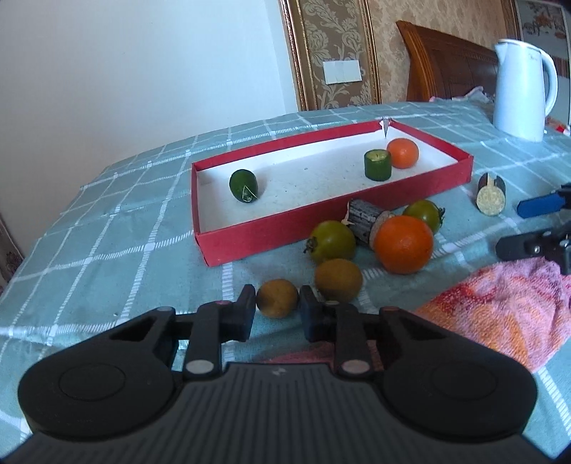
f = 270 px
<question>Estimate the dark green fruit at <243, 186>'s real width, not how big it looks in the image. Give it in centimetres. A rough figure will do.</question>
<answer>3 centimetres.</answer>
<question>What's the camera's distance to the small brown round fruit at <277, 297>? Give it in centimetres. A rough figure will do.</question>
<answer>14 centimetres.</answer>
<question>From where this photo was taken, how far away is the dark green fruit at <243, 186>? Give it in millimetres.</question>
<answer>277 millimetres.</answer>
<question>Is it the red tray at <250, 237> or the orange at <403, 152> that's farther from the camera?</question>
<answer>The orange.</answer>
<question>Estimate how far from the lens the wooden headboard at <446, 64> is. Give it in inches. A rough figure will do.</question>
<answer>38 inches.</answer>
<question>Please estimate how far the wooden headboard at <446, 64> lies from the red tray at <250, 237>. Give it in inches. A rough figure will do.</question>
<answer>57 inches.</answer>
